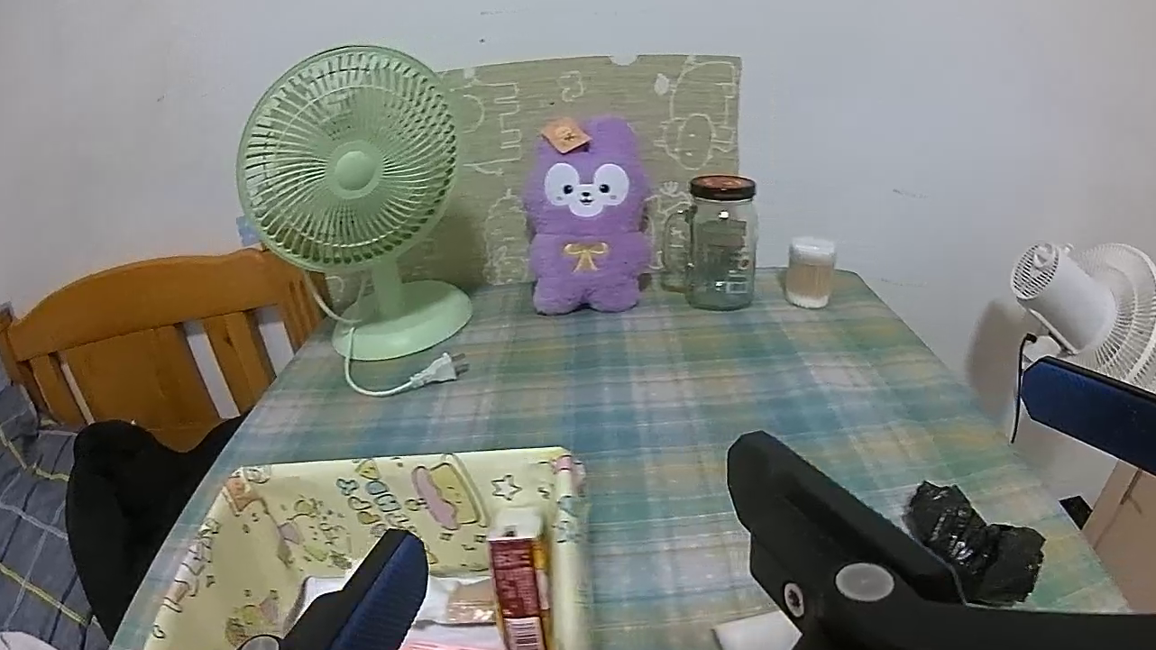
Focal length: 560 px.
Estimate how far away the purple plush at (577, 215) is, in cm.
62.4
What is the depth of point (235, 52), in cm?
48.8
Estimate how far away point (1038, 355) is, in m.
0.635
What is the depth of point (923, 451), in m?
0.399
